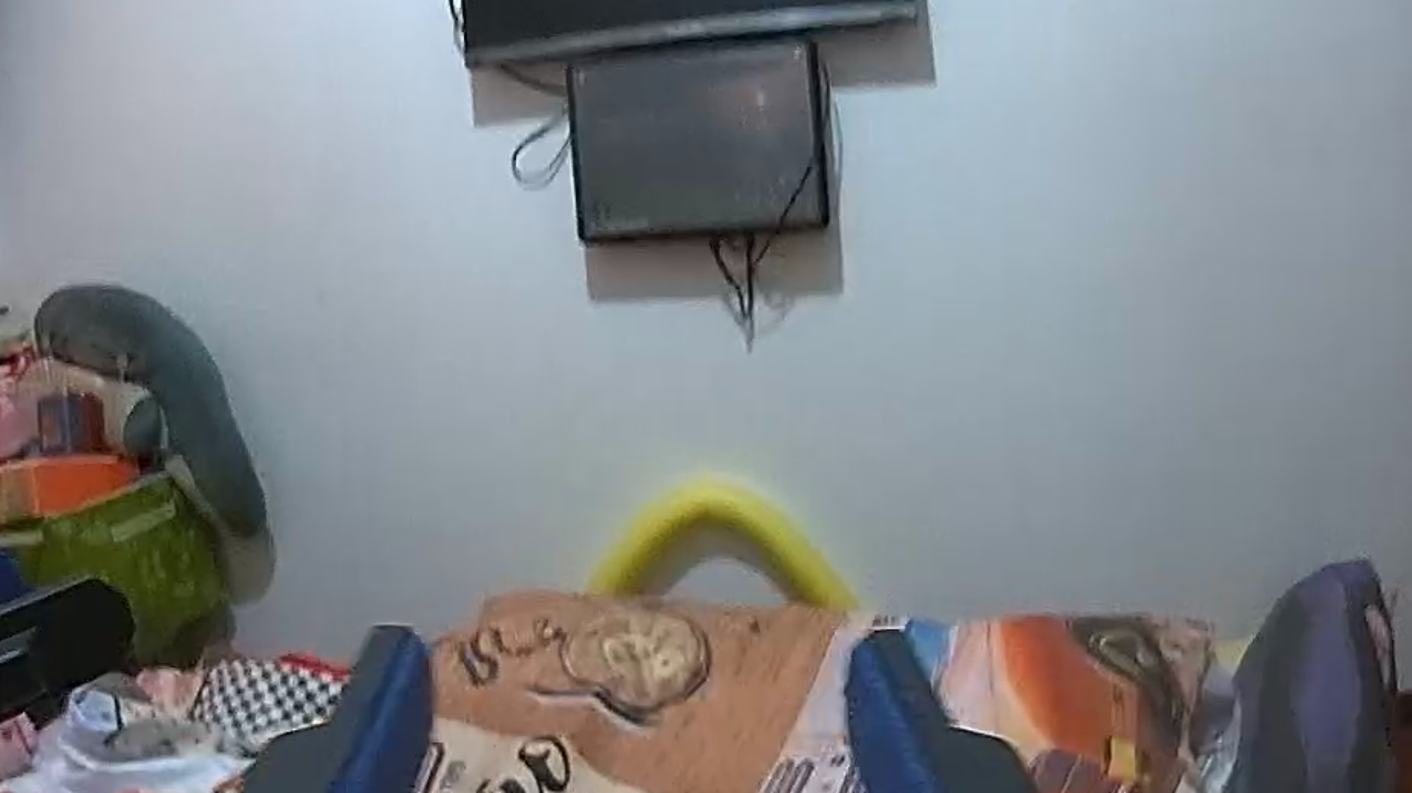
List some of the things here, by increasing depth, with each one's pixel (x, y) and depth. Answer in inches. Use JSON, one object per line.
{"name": "black flat-screen television", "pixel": [709, 140], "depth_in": 54.3}
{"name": "gray plush toy", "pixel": [117, 332], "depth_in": 63.0}

